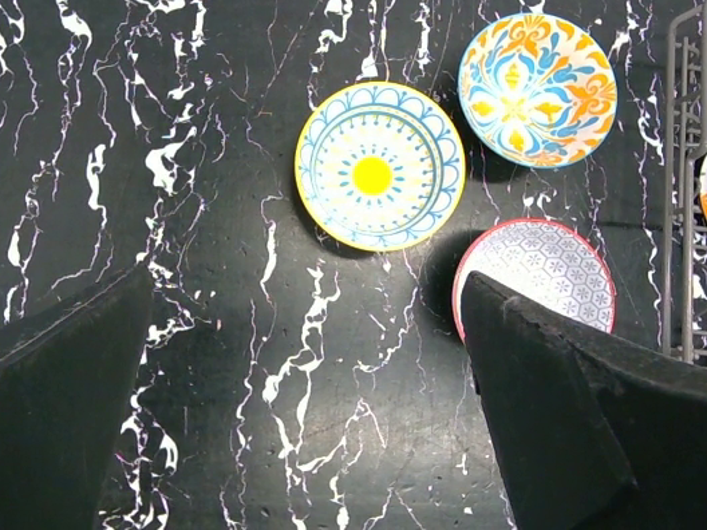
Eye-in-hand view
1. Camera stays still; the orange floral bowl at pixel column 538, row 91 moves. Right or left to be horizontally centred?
Left.
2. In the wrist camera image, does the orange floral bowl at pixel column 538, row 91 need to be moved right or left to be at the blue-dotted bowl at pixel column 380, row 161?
Left.
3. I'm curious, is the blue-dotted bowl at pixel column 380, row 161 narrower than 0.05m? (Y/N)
N.
